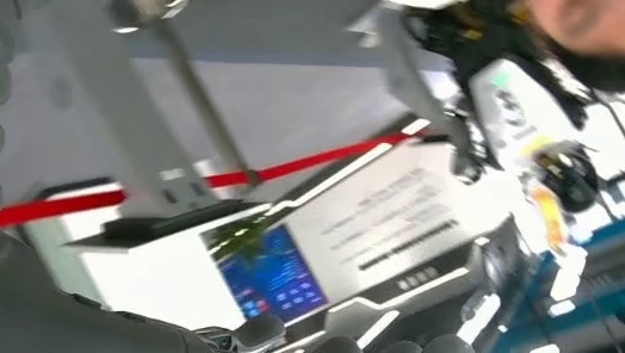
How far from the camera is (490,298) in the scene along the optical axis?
447.5 cm

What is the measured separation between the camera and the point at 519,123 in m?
1.762

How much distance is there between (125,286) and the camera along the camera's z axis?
3317 millimetres

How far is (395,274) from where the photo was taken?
7512 mm

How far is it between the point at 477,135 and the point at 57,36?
1.427 metres

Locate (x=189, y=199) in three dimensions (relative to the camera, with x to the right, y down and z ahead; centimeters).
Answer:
(-33.2, 6.6, 142.3)

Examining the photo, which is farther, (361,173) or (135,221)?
(361,173)

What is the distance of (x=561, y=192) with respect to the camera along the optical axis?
1828 mm

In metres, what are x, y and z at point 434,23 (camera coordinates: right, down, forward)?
(0.452, -0.558, 1.911)

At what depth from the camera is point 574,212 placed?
72.23 inches

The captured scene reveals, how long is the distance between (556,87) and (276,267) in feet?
22.319

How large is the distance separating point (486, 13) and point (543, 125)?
435 millimetres

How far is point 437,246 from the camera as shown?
719.5 centimetres

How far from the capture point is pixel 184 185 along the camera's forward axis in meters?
1.441

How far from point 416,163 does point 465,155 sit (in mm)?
5325

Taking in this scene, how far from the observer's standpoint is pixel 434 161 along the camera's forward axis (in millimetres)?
7141

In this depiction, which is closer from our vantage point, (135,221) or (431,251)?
(135,221)

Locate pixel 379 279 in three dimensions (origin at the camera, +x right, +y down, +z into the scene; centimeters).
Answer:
(103.1, 156.5, 762.8)

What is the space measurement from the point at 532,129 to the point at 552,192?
0.772ft

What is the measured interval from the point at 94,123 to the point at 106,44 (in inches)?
10.26

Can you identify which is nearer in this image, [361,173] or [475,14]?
[475,14]
